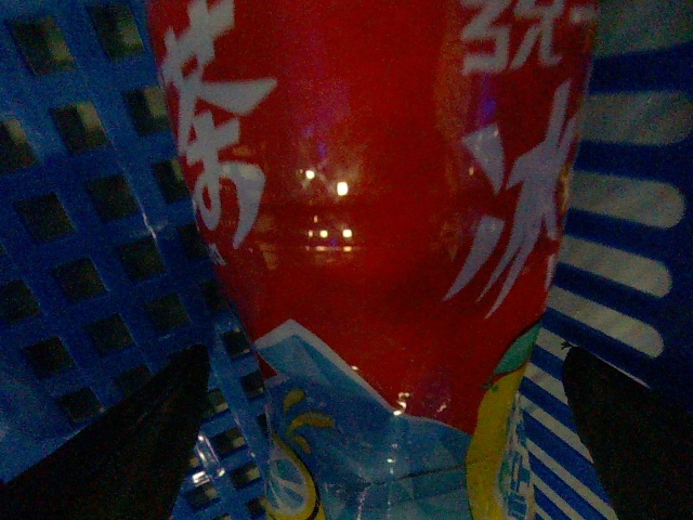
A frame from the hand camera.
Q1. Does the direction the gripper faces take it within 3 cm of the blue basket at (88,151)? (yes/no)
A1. no

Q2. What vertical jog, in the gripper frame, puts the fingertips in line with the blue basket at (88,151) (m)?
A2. up: 0.048

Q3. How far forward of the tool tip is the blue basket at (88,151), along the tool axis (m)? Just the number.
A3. 0.006

